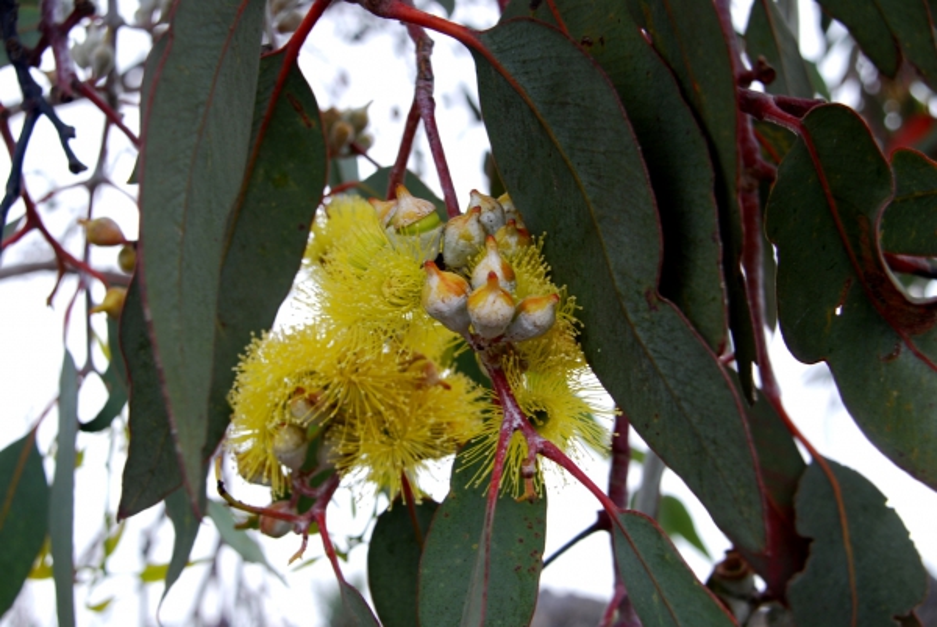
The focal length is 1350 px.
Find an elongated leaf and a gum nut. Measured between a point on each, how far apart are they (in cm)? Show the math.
Elongated leaf: at (612, 260), depth ≈ 29.4 cm
Gum nut: at (445, 297), depth ≈ 29.2 cm
Difference across the image ≈ 3.7 cm
Depth difference = 29.4 − 29.2 = 0.2 cm
Total distance = √(difference across the image² + depth difference²) = √(3.7² + 0.2²) = 3.7 cm
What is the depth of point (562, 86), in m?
0.306
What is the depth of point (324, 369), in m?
0.346
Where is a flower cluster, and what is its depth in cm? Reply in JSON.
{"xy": [409, 349], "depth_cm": 34.4}
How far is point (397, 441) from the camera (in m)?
0.353
